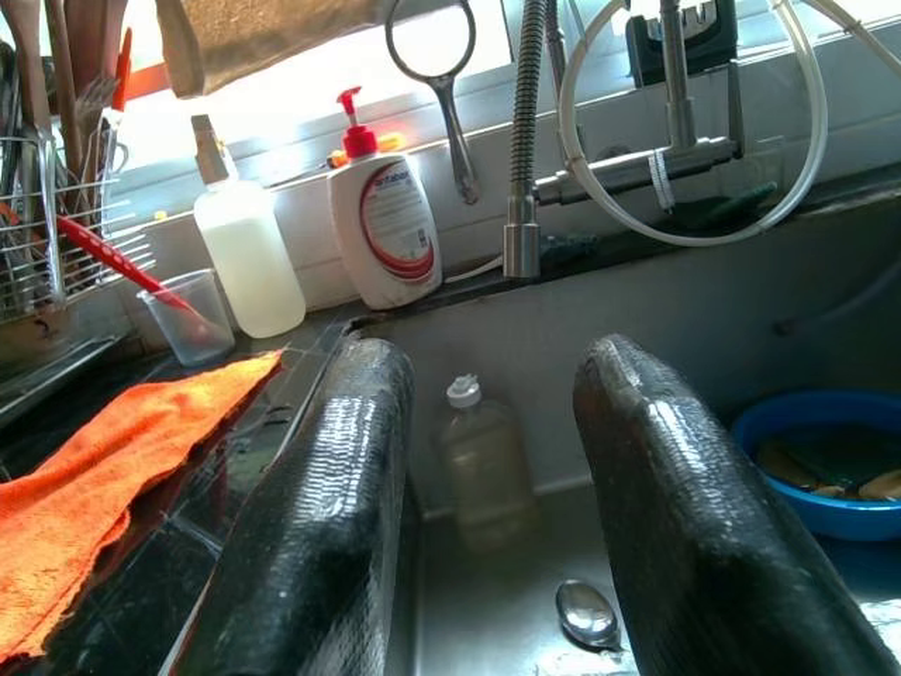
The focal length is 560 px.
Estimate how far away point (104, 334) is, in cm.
56.5
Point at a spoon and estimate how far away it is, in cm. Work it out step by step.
Position in the image: (590, 614)
Edge pixels: (581, 582), (593, 649)
Size in the image = sqrt((593 - 581)^2 + (649 - 582)^2) = 68 px
Real size ≈ 5.5 cm
Depth = focal length * real size / size in the image = 560 * 5.5 / 68 = 45.3 cm
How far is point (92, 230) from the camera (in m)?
0.492
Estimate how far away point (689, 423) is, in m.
0.068
